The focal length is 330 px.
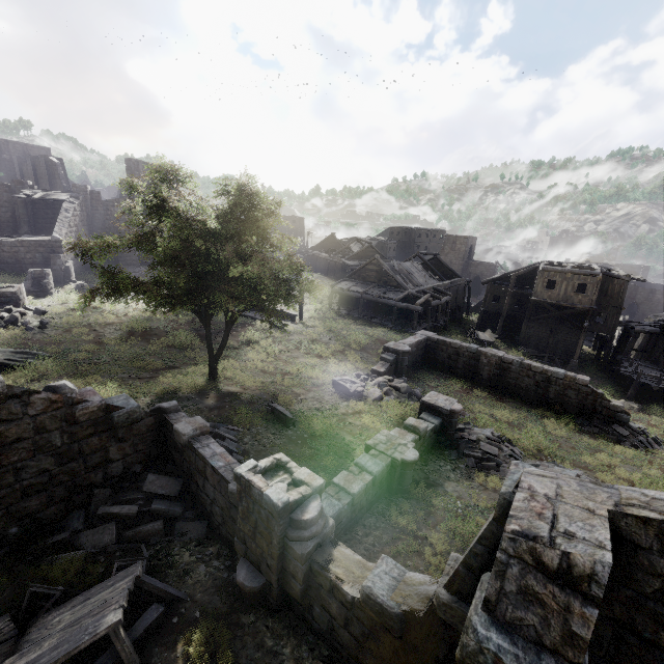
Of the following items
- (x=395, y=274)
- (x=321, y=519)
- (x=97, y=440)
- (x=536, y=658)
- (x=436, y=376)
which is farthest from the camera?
(x=395, y=274)

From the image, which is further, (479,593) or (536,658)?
(479,593)

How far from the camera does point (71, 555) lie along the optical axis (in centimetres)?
740

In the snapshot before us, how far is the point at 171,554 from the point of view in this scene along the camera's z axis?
7.83 m

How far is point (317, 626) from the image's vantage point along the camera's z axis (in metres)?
6.45

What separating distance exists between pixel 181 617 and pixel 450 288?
134 ft

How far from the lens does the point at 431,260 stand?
4728cm

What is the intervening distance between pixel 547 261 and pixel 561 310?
6.73m

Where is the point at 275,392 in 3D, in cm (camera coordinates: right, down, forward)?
(-276, 296, 1619)

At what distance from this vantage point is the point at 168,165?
41.1 ft

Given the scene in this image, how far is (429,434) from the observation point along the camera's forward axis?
13570 mm

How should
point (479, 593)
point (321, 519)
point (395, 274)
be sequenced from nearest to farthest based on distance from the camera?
point (479, 593) → point (321, 519) → point (395, 274)

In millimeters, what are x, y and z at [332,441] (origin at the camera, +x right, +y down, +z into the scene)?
(21, 4495, 13633)

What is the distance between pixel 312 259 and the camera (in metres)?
60.2

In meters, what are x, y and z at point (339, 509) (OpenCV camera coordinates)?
(0.20, 4.54, 8.48)

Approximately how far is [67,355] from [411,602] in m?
18.6

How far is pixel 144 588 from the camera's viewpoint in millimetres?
6500

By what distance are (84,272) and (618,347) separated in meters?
53.7

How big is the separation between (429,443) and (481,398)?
27.9 ft

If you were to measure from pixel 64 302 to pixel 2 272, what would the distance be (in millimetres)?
10966

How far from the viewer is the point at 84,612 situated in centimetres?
570

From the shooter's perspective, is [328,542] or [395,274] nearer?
[328,542]

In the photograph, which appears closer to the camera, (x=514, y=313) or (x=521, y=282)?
(x=514, y=313)
